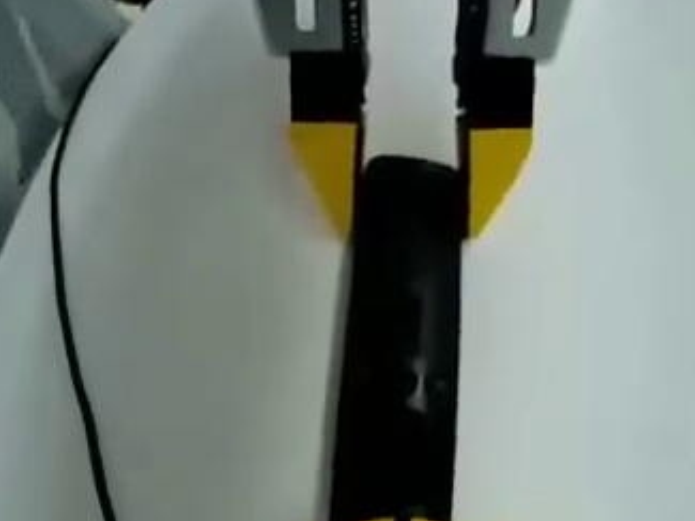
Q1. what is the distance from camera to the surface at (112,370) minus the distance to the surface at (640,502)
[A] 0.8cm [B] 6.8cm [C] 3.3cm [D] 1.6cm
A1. C

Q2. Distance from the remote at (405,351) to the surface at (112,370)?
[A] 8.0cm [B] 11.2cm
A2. B

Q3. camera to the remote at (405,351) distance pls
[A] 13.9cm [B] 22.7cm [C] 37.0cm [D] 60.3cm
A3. A

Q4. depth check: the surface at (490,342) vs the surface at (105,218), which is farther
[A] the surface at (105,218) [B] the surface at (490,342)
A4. A

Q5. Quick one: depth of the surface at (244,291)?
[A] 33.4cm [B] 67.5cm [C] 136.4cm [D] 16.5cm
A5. D

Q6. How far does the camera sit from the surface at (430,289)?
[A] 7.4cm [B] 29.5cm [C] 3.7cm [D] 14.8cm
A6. D

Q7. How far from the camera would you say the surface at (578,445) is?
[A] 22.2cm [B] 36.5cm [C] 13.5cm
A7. C

